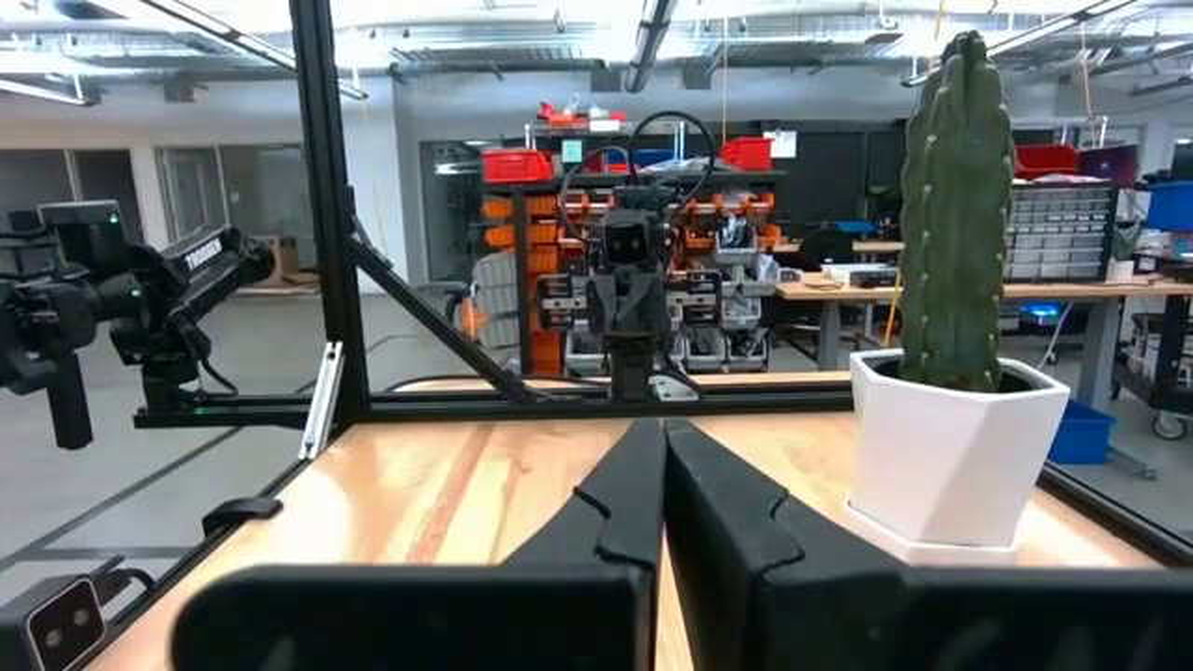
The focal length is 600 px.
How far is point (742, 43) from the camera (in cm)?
446.9
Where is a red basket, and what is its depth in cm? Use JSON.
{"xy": [511, 164], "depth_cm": 238.6}
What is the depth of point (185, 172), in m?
4.76
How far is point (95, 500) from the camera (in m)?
2.48
